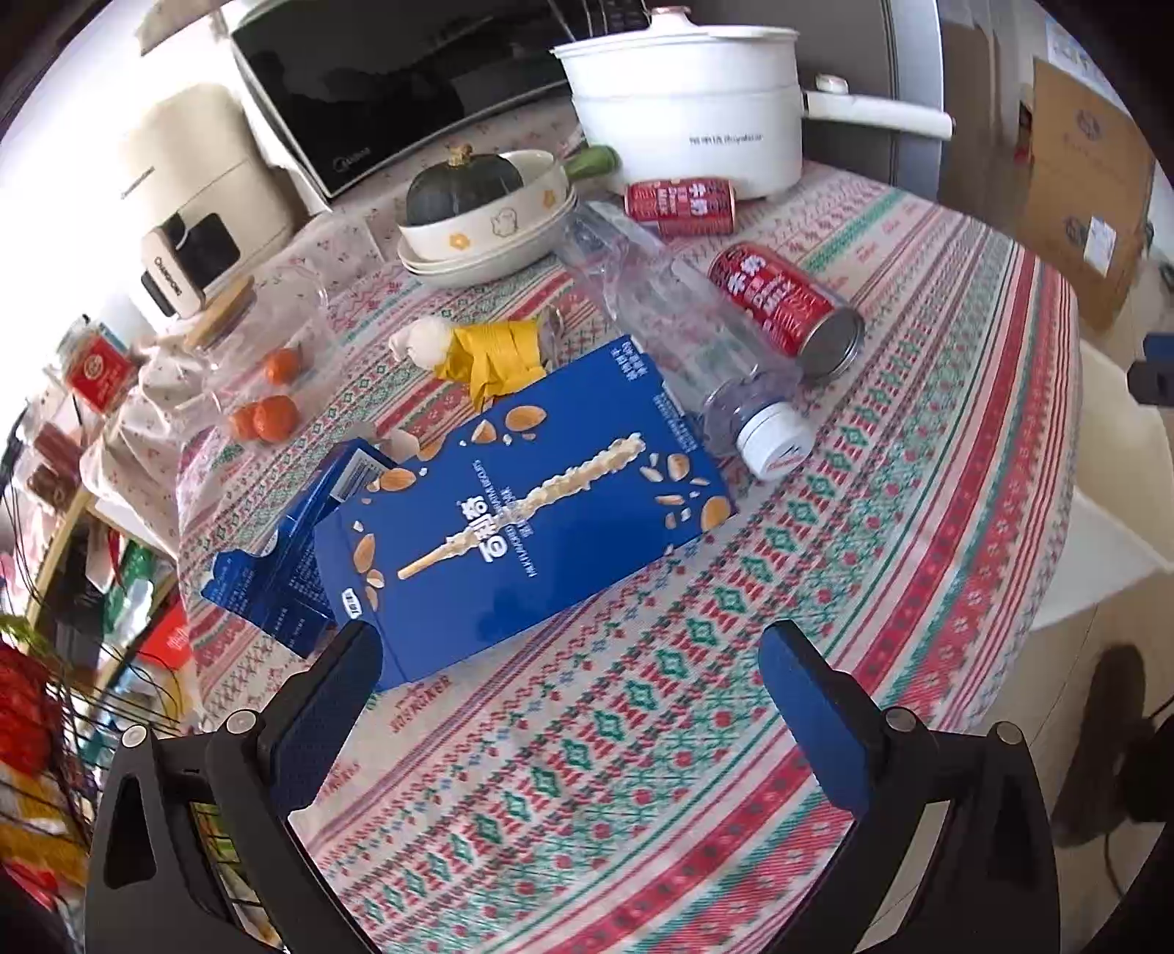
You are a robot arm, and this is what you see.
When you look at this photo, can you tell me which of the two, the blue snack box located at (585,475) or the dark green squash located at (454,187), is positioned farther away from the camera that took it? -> The dark green squash.
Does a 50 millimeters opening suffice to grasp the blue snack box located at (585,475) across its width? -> Nope.
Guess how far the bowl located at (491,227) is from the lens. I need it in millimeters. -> 299 millimeters.
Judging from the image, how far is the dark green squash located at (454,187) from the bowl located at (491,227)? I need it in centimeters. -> 4.6 centimeters.
